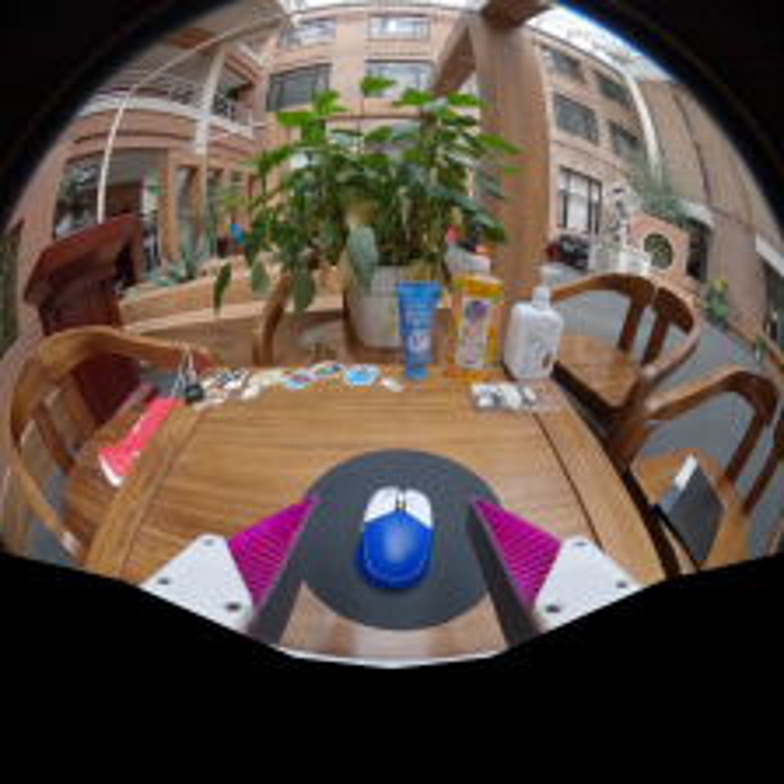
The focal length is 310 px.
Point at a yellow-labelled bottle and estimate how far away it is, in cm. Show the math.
Position in the image: (470, 323)
Edge pixels: (453, 311), (499, 316)
Size in the image = sqrt((499 - 453)**2 + (316 - 311)**2) = 46 px
Actual size ~ 7.1 cm
Depth = focal length * actual size / size in the image = 310 * 7.1 / 46 = 47.8 cm
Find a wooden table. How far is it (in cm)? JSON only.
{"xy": [316, 449], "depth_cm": 36.8}
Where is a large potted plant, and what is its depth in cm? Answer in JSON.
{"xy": [351, 194], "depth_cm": 67.8}
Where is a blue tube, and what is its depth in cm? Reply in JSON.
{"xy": [418, 327], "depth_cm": 46.5}
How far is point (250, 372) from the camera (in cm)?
53.2
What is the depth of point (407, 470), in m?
0.338
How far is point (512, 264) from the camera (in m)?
1.403
